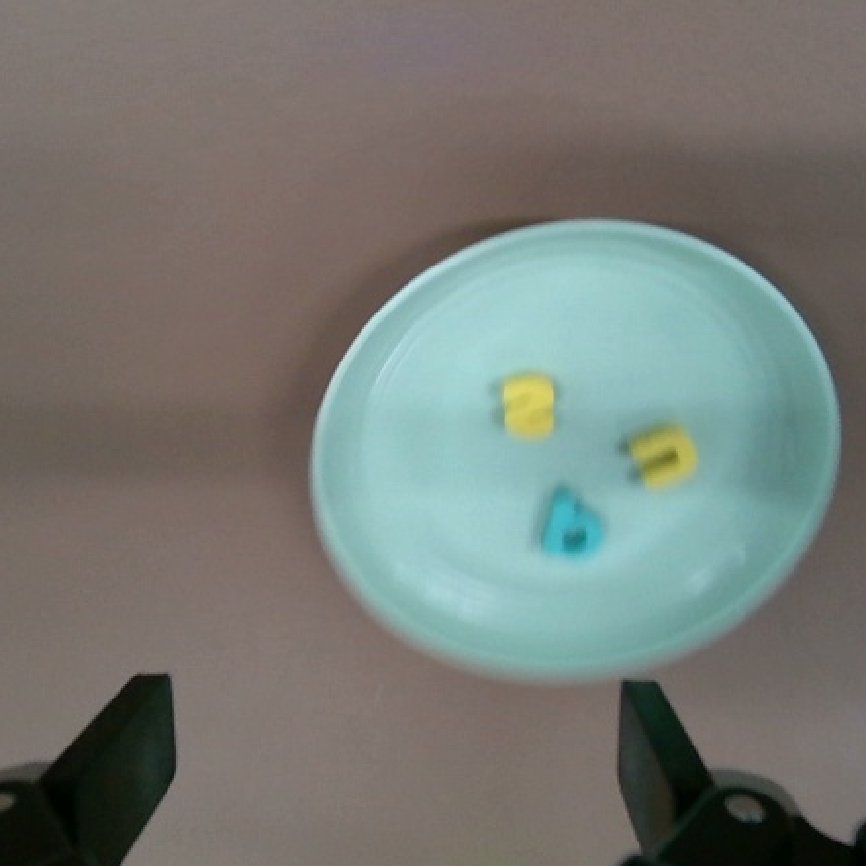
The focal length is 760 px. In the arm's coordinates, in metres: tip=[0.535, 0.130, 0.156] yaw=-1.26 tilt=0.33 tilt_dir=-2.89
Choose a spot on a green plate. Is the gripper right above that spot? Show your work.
Green plate: at (410, 457)
Where the gripper would land: (428, 413)
Error right in the picture ~ -0.007 m
Error up in the picture ~ -0.020 m
Picture right, in the arm's axes = (cos(yaw), sin(yaw)) = (cos(-1.26), sin(-1.26)) = (0.306, -0.952)
Picture up, in the arm's axes = (-sin(yaw), cos(yaw)) = (0.952, 0.306)
Move = error right * picture right + error up * picture up = -0.007 * (0.306, -0.952) + (-0.020) * (0.952, 0.306) = (-0.021, 0.001) m
New position = tip + move = (0.535, 0.130) + (-0.021, 0.001) = (0.514, 0.131) m
Length of the move = sqrt((-0.021)**2 + 0.001**2) = 0.021 m
Lined up (within 0.02 m)? 0.021 >= 0.02, so no
